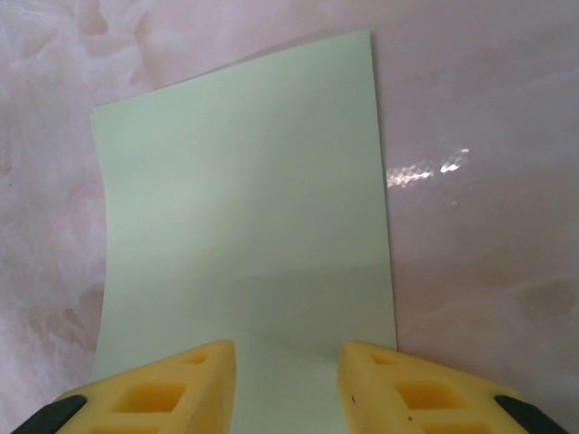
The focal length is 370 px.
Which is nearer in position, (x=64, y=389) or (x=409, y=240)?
(x=409, y=240)

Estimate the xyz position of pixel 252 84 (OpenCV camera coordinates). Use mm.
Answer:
(-9, -32, 88)

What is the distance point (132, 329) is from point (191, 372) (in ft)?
0.239

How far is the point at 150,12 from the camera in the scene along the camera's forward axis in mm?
98

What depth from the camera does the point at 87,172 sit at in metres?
0.127

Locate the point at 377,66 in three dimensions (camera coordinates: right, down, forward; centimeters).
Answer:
(1.8, -3.0, 7.3)

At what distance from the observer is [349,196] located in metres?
0.082

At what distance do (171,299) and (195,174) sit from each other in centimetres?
4.4

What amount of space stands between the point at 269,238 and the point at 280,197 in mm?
12

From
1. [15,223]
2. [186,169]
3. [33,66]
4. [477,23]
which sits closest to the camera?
[477,23]

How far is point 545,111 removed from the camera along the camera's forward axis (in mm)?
61

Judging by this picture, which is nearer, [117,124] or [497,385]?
[497,385]

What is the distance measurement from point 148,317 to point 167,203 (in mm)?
44

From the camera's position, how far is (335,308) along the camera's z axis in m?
0.089

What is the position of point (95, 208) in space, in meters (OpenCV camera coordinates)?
(-0.069, -0.003, 0.129)

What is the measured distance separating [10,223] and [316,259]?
15.1cm

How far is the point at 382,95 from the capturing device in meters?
0.074

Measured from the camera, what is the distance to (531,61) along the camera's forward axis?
0.061 metres

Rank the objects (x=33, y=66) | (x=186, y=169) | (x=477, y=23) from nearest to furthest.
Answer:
(x=477, y=23)
(x=186, y=169)
(x=33, y=66)

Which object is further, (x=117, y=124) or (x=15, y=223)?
(x=15, y=223)

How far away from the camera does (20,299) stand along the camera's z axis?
17.4cm

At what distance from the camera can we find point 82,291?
14.5 centimetres

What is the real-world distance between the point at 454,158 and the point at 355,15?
0.114ft
